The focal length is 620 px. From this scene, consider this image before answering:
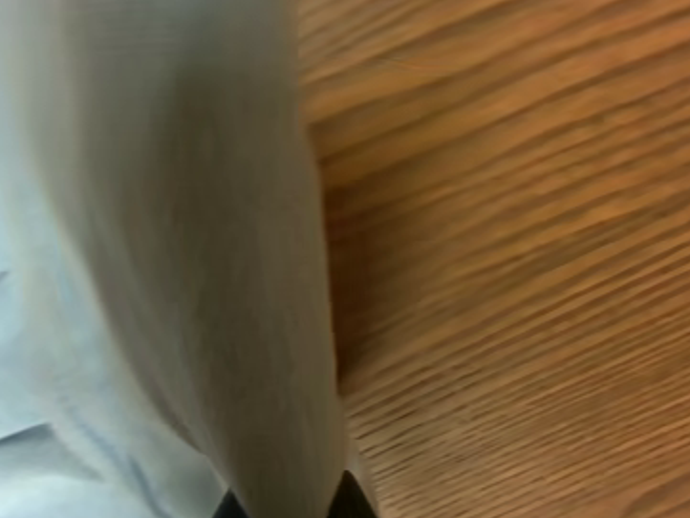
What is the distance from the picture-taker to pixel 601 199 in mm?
182

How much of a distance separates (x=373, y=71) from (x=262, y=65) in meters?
0.030

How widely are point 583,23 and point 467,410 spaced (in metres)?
0.114

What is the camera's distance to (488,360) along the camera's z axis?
0.191 m

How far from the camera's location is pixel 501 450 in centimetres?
20.0

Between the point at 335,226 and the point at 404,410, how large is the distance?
0.203 feet

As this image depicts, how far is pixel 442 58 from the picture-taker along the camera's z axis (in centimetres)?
16.7

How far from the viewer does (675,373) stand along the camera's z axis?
20.0 cm

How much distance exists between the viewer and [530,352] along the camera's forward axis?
0.630 feet

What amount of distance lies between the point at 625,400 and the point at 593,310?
33 millimetres

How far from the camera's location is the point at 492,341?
0.190 m

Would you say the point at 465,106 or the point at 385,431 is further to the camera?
the point at 385,431

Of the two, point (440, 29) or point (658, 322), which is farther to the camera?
point (658, 322)

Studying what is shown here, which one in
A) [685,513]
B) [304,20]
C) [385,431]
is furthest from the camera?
[685,513]

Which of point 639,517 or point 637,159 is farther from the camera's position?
point 639,517

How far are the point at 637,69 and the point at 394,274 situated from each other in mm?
85

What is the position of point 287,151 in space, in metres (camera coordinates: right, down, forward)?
(-0.015, -0.028, 0.161)

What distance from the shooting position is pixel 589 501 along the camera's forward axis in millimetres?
208

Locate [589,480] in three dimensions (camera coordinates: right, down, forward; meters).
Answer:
(0.079, 0.072, 0.206)

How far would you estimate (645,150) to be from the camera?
0.590 feet

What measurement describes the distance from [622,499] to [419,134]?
0.139 m

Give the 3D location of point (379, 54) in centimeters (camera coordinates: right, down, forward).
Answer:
(0.9, -5.3, 16.5)

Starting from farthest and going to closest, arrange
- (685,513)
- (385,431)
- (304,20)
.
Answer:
(685,513), (385,431), (304,20)
